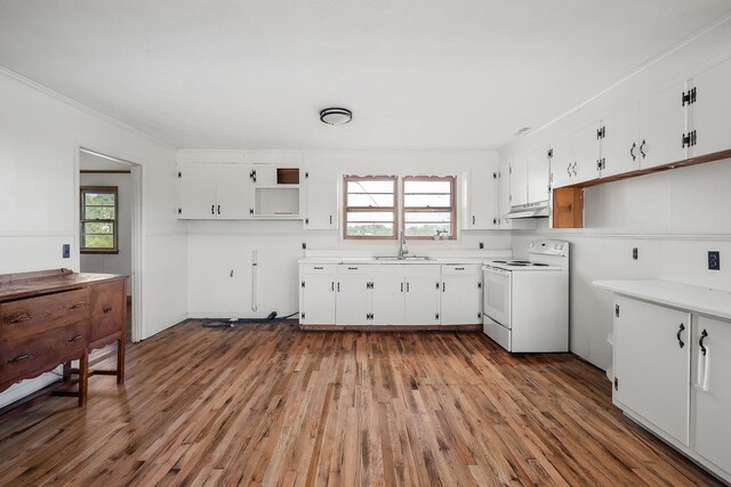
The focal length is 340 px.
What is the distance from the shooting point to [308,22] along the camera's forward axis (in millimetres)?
1930

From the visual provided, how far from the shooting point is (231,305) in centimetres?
492

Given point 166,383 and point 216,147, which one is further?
point 216,147

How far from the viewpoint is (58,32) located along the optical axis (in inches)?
80.0

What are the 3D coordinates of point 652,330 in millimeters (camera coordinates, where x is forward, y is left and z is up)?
(2008, -1707, -516)

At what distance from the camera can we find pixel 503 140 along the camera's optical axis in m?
4.28

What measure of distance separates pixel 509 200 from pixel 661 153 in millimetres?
2147

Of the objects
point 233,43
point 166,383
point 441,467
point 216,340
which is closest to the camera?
point 441,467

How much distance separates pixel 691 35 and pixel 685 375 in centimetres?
200

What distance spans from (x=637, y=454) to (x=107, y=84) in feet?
14.6

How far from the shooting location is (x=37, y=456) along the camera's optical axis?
6.21 feet

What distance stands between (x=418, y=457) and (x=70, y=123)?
3.89 m

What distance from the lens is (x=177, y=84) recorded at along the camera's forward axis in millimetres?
2723

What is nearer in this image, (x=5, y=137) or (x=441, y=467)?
(x=441, y=467)

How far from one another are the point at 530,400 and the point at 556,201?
1.95 meters

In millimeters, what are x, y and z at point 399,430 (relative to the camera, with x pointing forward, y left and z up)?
(2146, -214, -1190)

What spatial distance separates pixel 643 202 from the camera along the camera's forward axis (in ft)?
8.82

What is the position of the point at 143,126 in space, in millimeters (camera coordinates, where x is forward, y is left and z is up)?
(3770, 2478, 1312)

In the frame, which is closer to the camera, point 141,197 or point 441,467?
point 441,467

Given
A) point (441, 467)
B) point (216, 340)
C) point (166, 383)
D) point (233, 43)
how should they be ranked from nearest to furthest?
point (441, 467) → point (233, 43) → point (166, 383) → point (216, 340)

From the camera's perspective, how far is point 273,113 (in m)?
3.35

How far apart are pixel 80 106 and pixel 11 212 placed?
1194 mm

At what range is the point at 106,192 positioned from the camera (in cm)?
618
